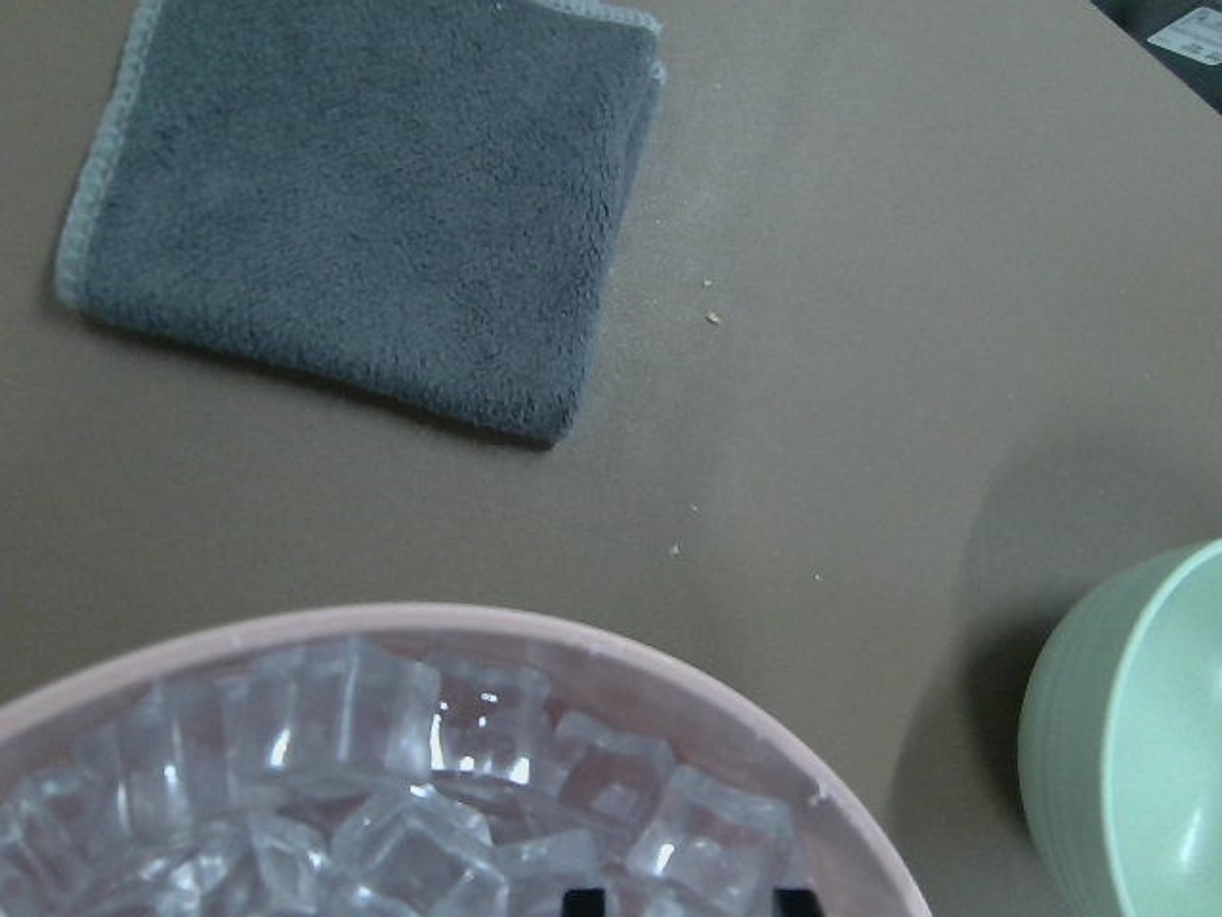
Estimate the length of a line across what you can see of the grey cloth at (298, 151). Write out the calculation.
Physical span ≈ 12.3 cm
Edges: (111, 103), (615, 234)
Span in pixels = √((615 − 111)² + (234 − 103)²) = 521 px
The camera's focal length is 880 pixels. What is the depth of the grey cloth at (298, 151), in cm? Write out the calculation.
Depth = focal length × physical span / span in pixels = 880 × 12.3 / 521 = 20.8 cm
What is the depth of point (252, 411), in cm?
21.1
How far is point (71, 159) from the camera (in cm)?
20.3
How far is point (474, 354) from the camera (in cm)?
22.1
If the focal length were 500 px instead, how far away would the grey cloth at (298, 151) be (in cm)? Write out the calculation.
Depth = focal length × physical span / span in pixels = 500 × 12.3 / 521 = 11.8 cm
